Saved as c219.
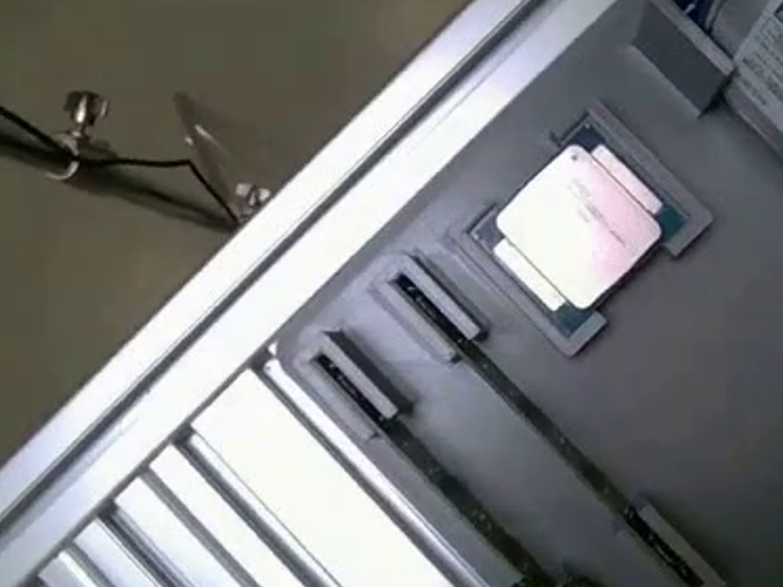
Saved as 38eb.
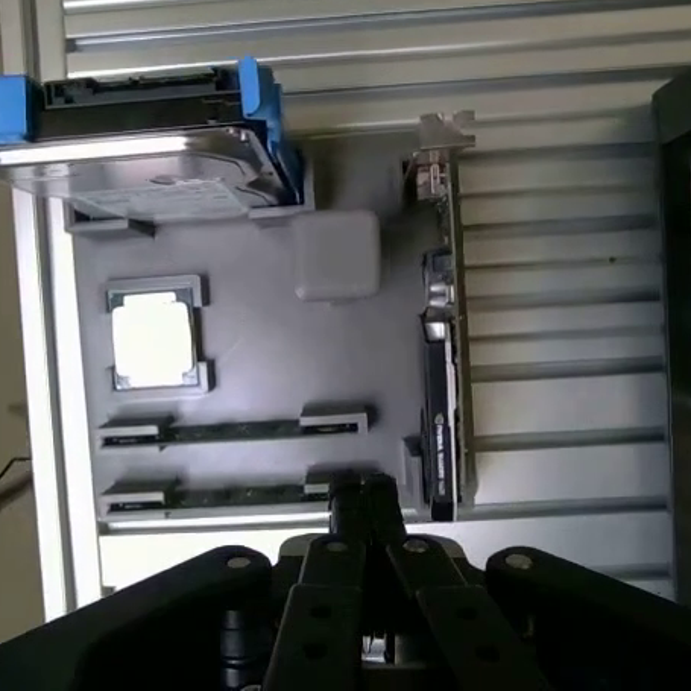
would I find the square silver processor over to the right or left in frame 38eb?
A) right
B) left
B)

